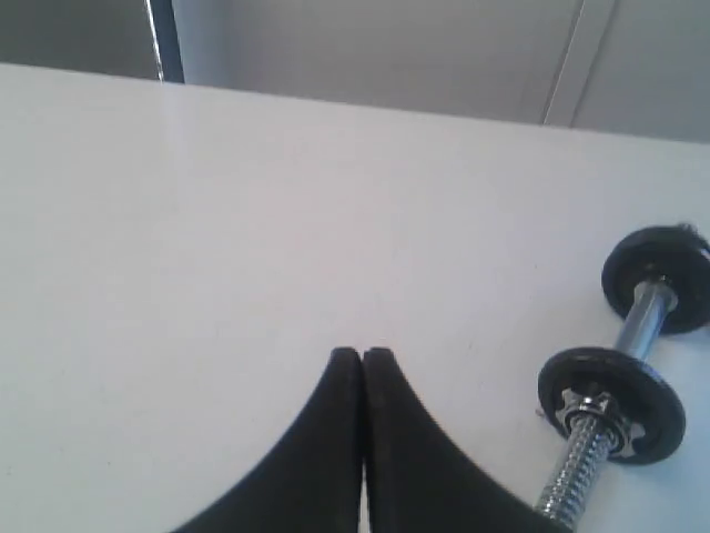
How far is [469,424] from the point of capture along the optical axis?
0.393 metres

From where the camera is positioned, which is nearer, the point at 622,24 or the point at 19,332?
the point at 19,332

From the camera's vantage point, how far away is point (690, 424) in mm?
397

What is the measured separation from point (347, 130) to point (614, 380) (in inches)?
18.63

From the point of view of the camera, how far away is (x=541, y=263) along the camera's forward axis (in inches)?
21.10

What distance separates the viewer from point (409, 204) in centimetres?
60.0

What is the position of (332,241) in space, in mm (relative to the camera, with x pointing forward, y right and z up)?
(543, -21, 0)

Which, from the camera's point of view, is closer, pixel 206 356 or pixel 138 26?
pixel 206 356

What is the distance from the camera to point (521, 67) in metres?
1.134

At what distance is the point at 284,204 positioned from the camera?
0.585 metres

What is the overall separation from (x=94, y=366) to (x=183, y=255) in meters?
0.134

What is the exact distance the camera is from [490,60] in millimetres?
1135

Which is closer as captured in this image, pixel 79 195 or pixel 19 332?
pixel 19 332

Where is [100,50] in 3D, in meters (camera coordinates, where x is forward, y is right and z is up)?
(1.174, -0.537, 0.407)

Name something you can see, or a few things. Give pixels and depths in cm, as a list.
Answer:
- collar nut (587, 405): 34.9 cm
- bar (643, 321): 41.4 cm

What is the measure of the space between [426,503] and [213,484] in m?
0.323

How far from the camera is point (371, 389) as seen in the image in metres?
0.096

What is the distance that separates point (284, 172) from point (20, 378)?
33.7cm
